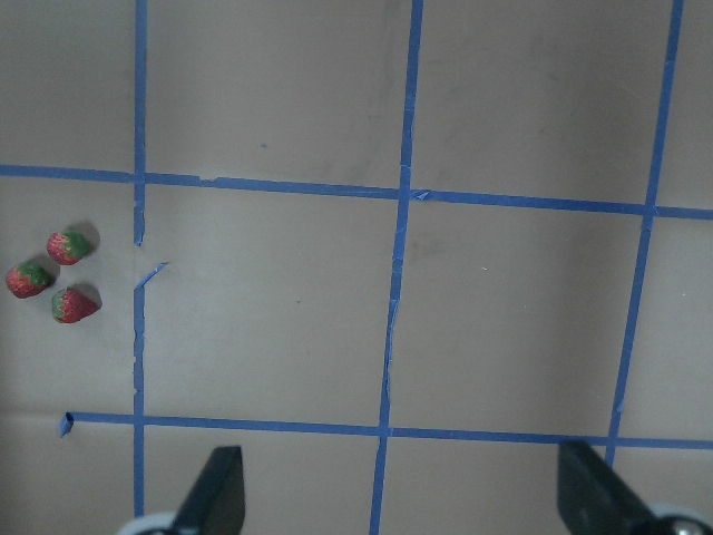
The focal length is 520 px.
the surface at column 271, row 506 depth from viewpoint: 53.0 centimeters.
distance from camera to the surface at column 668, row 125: 47.6 centimeters.
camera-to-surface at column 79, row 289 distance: 48.6 centimeters.
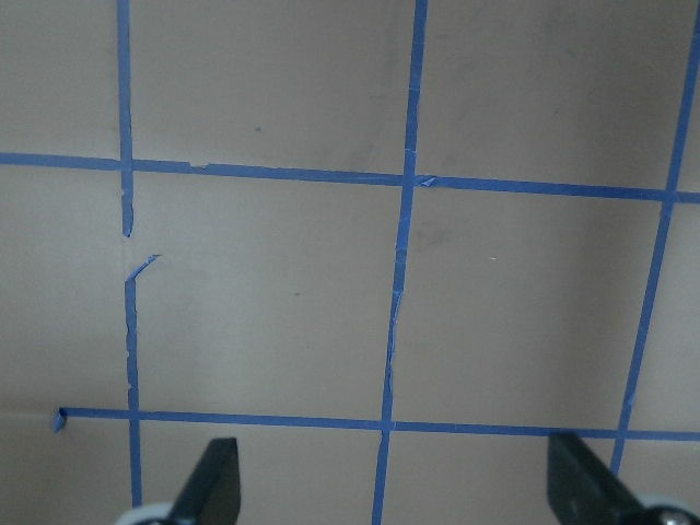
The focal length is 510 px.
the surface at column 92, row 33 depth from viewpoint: 40.8 centimeters.
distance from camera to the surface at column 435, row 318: 47.2 centimeters.
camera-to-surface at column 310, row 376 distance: 48.2 centimeters.
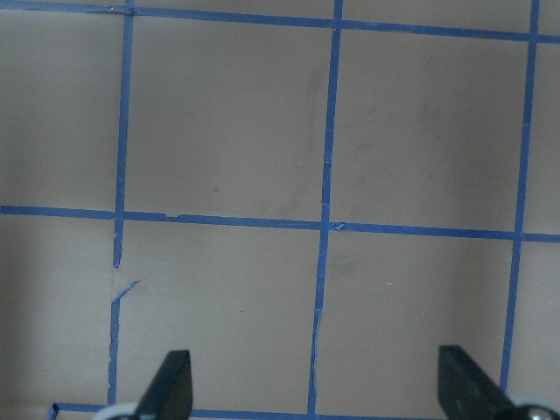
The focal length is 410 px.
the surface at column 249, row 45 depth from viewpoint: 46.7 centimeters.
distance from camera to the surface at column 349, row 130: 47.6 centimeters.
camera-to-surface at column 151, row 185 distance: 47.4 centimeters.
